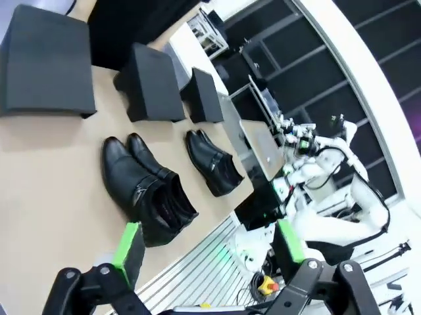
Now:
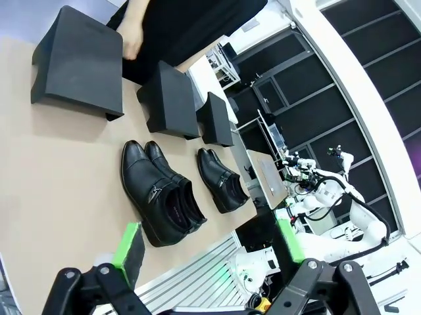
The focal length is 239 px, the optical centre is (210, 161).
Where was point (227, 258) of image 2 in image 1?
[227, 239]
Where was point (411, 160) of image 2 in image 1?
[408, 122]
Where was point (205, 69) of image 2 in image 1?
[189, 39]
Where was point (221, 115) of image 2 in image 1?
[208, 91]
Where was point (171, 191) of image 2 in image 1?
[156, 190]
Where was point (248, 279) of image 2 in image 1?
[249, 259]
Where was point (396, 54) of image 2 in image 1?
[388, 16]
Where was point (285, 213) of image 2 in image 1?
[283, 183]
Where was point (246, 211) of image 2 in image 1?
[242, 190]
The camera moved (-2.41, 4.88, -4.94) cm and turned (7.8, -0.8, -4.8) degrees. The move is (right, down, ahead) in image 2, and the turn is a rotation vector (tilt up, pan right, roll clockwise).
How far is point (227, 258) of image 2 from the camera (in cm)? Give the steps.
In image 1: (227, 239)
Lens distortion: too large to triangulate
Depth by eye ~ 105.1 cm
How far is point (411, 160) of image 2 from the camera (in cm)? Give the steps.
In image 1: (408, 122)
Lens distortion: too large to triangulate
Depth by eye ~ 349.9 cm
